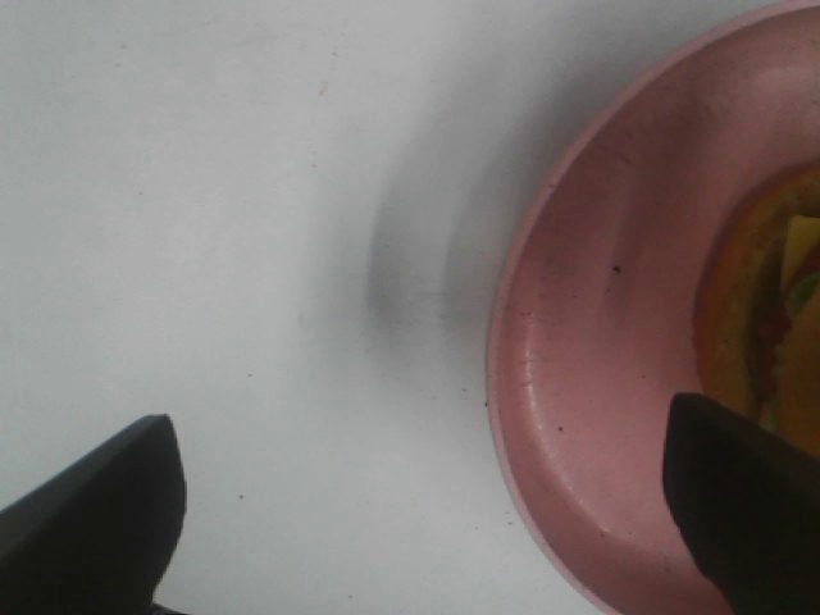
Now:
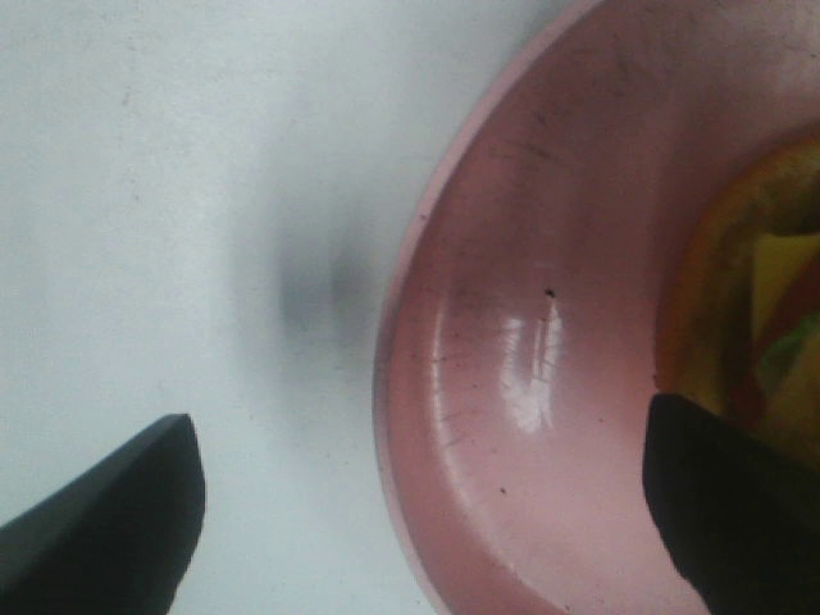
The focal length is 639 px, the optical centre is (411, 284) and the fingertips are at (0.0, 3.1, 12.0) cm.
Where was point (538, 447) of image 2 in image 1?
[591, 395]
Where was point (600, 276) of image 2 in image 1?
[659, 262]
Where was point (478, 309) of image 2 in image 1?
[561, 277]
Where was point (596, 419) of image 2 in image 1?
[639, 375]
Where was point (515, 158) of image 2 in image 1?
[607, 161]
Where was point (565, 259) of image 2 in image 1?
[632, 244]
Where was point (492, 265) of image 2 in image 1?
[577, 244]
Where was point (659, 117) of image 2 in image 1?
[714, 142]
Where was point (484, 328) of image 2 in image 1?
[563, 292]
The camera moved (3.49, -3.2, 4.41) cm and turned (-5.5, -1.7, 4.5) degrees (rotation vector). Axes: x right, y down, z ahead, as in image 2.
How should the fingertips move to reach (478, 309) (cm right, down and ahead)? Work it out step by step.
In image 1: (561, 277)
Lens distortion: small
With the camera's turn undone = (561, 277) rotated by (5.5, 1.7, -4.5) degrees = (579, 202)
Disparity in y = 202 − 309 = -107 px
Pixels from centre = 202 − 284 = -82 px
Depth = (focal length × move down − pixels from centre × move ahead) ÷ disparity = (639 × (-3.2) − (-82) × 4.41) ÷ (-107) = (-2044.8 − (-361.62)) ÷ (-107) = -1683.18 ÷ (-107) = 15.7 cm
Right of the camera = (x − centre x) × depth ÷ focal length = (478 − 411) × 15.7 ÷ 639 = 1.6 cm
Down from the camera = (y − centre y) × depth ÷ focal length = (309 − 284) × 15.7 ÷ 639 = 0.6 cm
From the fingertips = (right, down, depth) − fingertips = (1.6, 0.6, 15.7) − (0.0, 3.1, 12.0) = (1.6, -2.5, 3.7) cm
Between the fingers? no
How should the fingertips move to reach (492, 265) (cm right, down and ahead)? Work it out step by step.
In image 1: (577, 244)
Lens distortion: small
With the camera's turn undone = (577, 244) rotated by (5.5, 1.7, -4.5) degrees = (593, 167)
Disparity in x = 593 − 492 = 101 px
Pixels from centre = 593 − 411 = 182 px
Depth = (focal length × move right − pixels from centre × move ahead) ÷ disparity = (639 × 3.49 − 182 × 4.41) ÷ 101 = (2230.11 − 802.62) ÷ 101 = 1427.49 ÷ 101 = 14.1 cm
Right of the camera = (x − centre x) × depth ÷ focal length = (492 − 411) × 14.1 ÷ 639 = 1.8 cm
Down from the camera = (y − centre y) × depth ÷ focal length = (265 − 284) × 14.1 ÷ 639 = -0.4 cm
From the fingertips = (right, down, depth) − fingertips = (1.8, -0.4, 14.1) − (0.0, 3.1, 12.0) = (1.8, -3.5, 2.1) cm
Between the fingers? no
